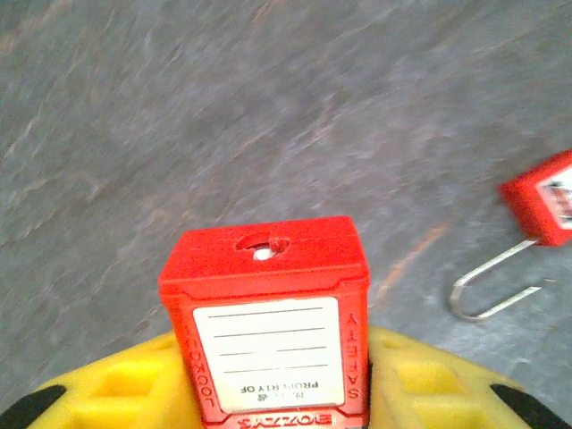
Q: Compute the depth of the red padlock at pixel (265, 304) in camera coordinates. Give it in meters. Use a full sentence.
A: The distance from the camera to the red padlock at pixel (265, 304) is 0.064m.
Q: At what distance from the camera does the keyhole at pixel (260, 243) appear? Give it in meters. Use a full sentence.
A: The keyhole at pixel (260, 243) has a depth from the camera of 0.073m.
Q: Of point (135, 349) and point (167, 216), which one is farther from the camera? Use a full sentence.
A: Out of point (167, 216) and point (135, 349), the one further from the camera is point (167, 216).
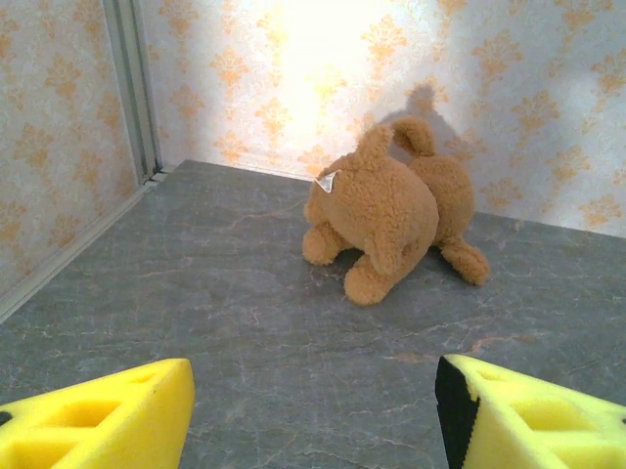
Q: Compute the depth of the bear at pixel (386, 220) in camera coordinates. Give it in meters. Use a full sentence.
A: The distance from the camera to the bear at pixel (386, 220) is 0.361m.
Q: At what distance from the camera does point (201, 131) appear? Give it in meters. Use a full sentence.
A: Point (201, 131) has a depth from the camera of 0.625m.
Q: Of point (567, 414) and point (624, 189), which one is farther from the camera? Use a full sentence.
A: Out of point (624, 189) and point (567, 414), the one further from the camera is point (624, 189).
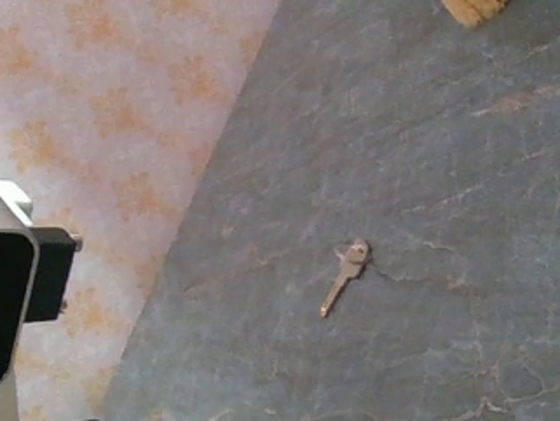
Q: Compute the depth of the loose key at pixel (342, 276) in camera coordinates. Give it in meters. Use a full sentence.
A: The distance from the camera to the loose key at pixel (342, 276) is 0.425m.
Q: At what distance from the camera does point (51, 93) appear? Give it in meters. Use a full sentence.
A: Point (51, 93) has a depth from the camera of 0.697m.
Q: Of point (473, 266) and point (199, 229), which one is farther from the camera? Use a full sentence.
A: Out of point (199, 229) and point (473, 266), the one further from the camera is point (199, 229).
